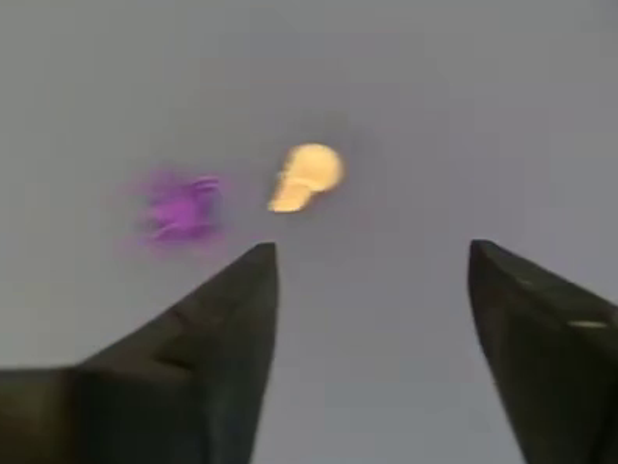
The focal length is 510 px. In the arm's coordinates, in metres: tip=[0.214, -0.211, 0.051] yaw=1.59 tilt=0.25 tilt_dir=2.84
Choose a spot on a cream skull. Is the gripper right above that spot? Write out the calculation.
Cream skull: pixel (311, 175)
Where the gripper would land: (342, 222)
Error right in the image ≈ -0.011 m
Error up in the image ≈ 0.015 m
Image right, in the arm's axes = (cos(yaw), sin(yaw)) = (cos(1.59), sin(1.59)) = (-0.019, 1.000)
Image up, in the arm's axes = (-sin(yaw), cos(yaw)) = (-1.000, -0.019)
Move = error right · image right + error up · image up = -0.011 · (-0.019, 1.000) + 0.015 · (-1.000, -0.019) = (-0.015, -0.011) m
Goal = tip + move = (0.214, -0.211) + (-0.015, -0.011) = (0.199, -0.222) m
Length of the move = √((-0.015)² + (-0.011)²) = 0.019 m
Lined up (within 0.02 m)? 0.019 < 0.02, so yes
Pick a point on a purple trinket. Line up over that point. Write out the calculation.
Purple trinket: pixel (183, 205)
Where the gripper would land: (342, 222)
Error right in the image ≈ -0.051 m
Error up in the image ≈ 0.006 m
Image right, in the arm's axes = (cos(yaw), sin(yaw)) = (cos(1.59), sin(1.59)) = (-0.019, 1.000)
Image up, in the arm's axes = (-sin(yaw), cos(yaw)) = (-1.000, -0.019)
Move = error right · image right + error up · image up = -0.051 · (-0.019, 1.000) + 0.006 · (-1.000, -0.019) = (-0.005, -0.051) m
Goal = tip + move = (0.214, -0.211) + (-0.005, -0.051) = (0.209, -0.262) m
Length of the move = √((-0.005)² + (-0.051)²) = 0.051 m
Lined up before moving (within 0.02 m)? 0.051 ≥ 0.02, so no
